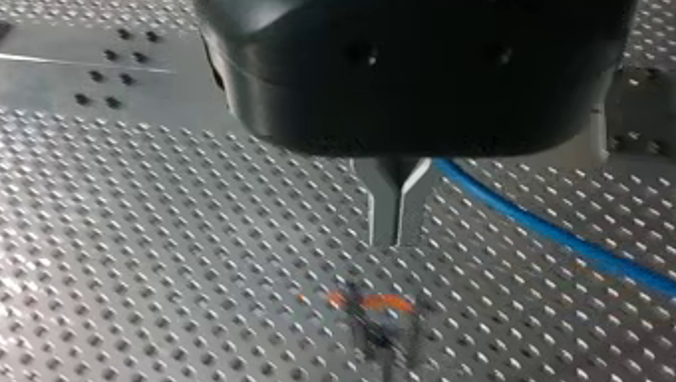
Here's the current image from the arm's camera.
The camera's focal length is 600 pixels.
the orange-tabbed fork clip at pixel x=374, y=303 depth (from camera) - 40 centimetres
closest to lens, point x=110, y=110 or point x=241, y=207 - point x=241, y=207
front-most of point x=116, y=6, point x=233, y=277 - point x=233, y=277
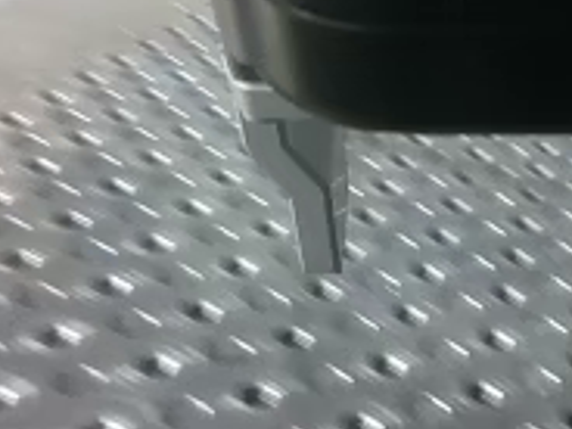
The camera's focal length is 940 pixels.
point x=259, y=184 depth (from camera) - 26 centimetres
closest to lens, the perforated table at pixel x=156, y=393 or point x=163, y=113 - the perforated table at pixel x=156, y=393
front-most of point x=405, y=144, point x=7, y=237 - point x=7, y=237
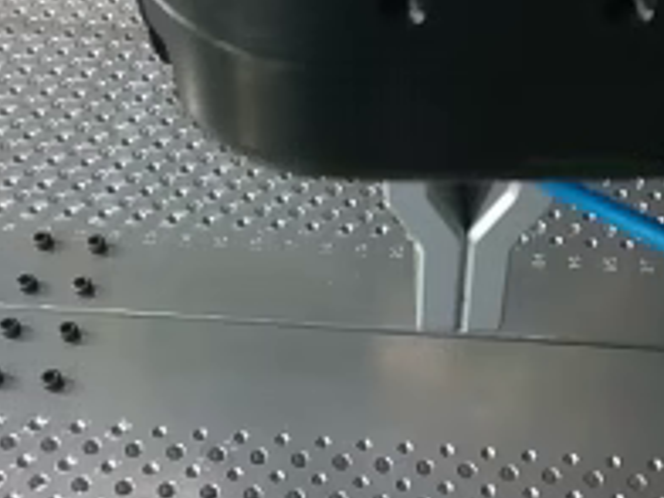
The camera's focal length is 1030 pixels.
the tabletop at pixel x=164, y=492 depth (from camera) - 49 centimetres
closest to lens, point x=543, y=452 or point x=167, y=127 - point x=543, y=452
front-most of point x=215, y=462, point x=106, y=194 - point x=215, y=462
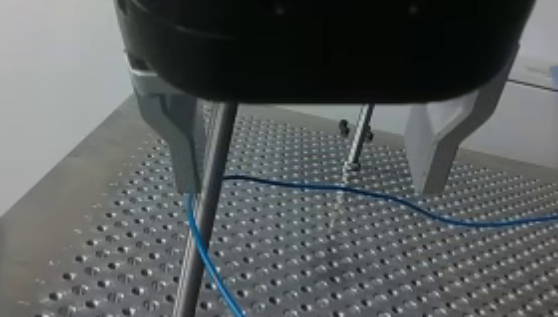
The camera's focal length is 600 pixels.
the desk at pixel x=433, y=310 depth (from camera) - 41 centimetres
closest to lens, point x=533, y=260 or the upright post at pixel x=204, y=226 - the upright post at pixel x=204, y=226
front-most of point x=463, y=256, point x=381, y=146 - point x=463, y=256
